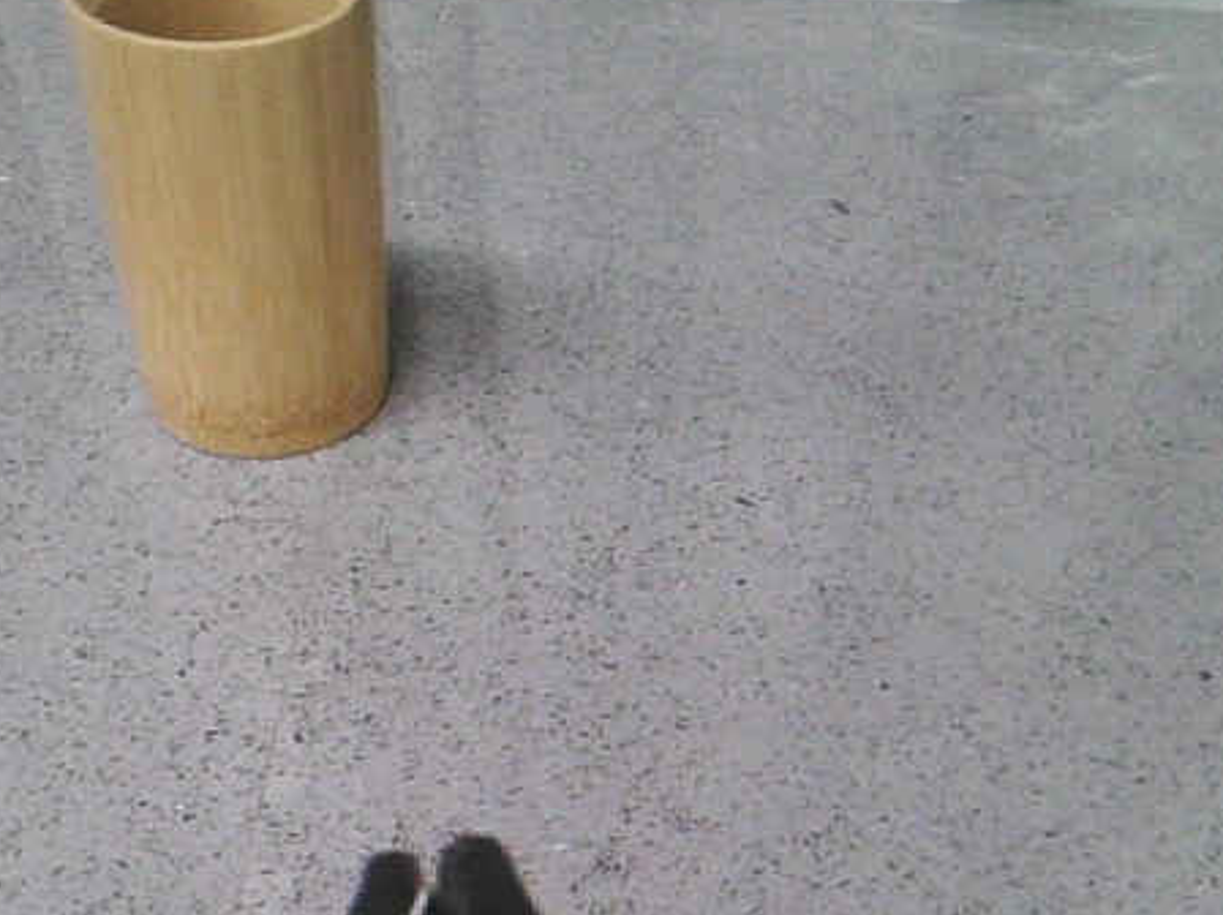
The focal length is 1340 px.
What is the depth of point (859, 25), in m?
0.618
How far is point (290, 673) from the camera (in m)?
0.351
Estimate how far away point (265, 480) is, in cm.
40.3
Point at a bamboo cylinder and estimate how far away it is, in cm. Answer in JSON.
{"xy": [227, 69], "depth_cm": 32.0}
